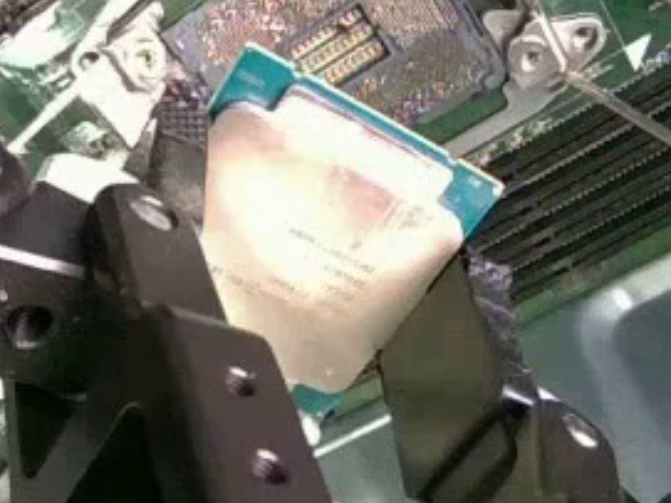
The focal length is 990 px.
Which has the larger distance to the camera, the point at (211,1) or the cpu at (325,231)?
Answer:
point at (211,1)
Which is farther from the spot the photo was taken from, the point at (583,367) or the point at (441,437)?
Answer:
point at (583,367)
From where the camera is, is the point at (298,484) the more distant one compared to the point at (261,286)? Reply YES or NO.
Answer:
NO
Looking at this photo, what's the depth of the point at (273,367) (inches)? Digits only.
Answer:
3.5
